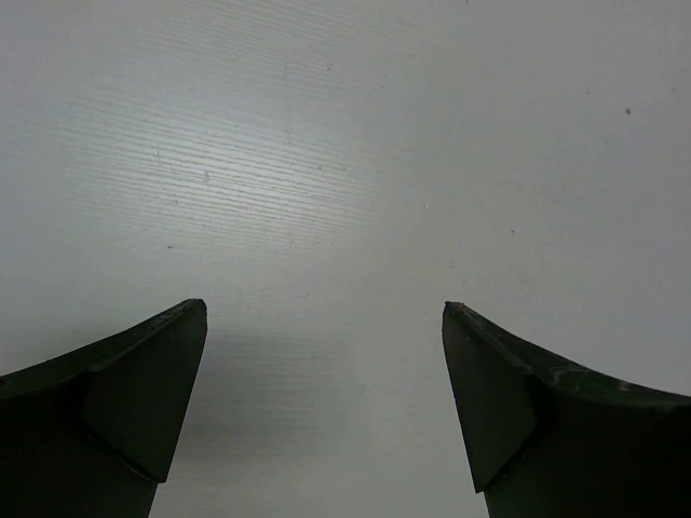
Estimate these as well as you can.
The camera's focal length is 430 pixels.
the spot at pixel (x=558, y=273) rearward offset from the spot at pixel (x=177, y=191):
11.2 centimetres
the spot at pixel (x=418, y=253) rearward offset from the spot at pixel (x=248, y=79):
4.7 centimetres
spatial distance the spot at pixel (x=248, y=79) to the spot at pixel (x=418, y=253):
17.7 centimetres
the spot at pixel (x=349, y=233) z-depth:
31.5 centimetres
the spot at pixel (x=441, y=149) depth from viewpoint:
34.0 centimetres
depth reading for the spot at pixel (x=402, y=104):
32.7 centimetres
